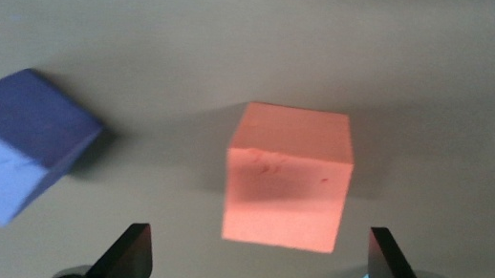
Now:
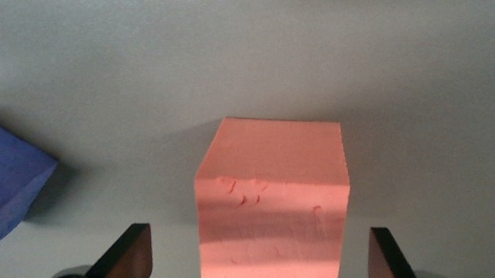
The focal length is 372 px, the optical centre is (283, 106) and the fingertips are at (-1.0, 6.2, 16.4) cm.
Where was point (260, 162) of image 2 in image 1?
[281, 140]
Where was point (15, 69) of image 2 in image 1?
[76, 43]
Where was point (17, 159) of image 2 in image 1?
[70, 121]
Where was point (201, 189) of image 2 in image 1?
[231, 157]
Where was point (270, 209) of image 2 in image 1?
[286, 178]
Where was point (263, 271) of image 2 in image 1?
[274, 229]
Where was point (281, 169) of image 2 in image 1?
[298, 147]
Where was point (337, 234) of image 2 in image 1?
[339, 203]
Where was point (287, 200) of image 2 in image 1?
[301, 171]
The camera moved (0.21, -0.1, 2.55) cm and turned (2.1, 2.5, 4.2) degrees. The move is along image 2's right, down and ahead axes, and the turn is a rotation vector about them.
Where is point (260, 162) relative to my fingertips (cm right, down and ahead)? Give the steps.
Match in image 1: (281, 140)
Lens distortion: small
Without the rotation = (281, 140) rotated by (-2.1, -2.5, -4.2) degrees = (268, 154)
Parallax in x = 268 - 260 = 8 px, too small to triangulate
Estimated depth ≈ 16.1 cm
Right of the camera = (x - centre x) · depth / focal length = (260 - 283) · 16.1 / 372 = -1.0 cm
Down from the camera = (y - centre y) · depth / focal length = (162 - 106) · 16.1 / 372 = 2.4 cm
Offset = (right, down, depth) - fingertips = (-1.0, 2.4, 16.1) - (-1.0, 6.2, 16.4) = (0.0, -3.8, -0.3) cm
Between the fingers? no
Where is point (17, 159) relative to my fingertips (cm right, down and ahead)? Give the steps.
Match in image 1: (70, 121)
Lens distortion: small
Without the rotation = (70, 121) rotated by (-2.1, -2.5, -4.2) degrees = (49, 152)
Parallax in x = 49 - 17 = 32 px
Pixels from centre = 49 - 283 = -234 px
Depth = (focal length · move right - pixels from centre · move ahead) / parallax = (372 · 0.21 - (-234) · 2.55) / 32 = (78.12 - (-596.7)) / 32 = 674.82 / 32 = 21.1 cm
Right of the camera ≈ -15.3 cm
Down from the camera ≈ 3.0 cm
Offset = (right, down, depth) - fingertips = (-15.3, 3.0, 21.1) - (-1.0, 6.2, 16.4) = (-14.3, -3.2, 4.7) cm
Between the fingers? no
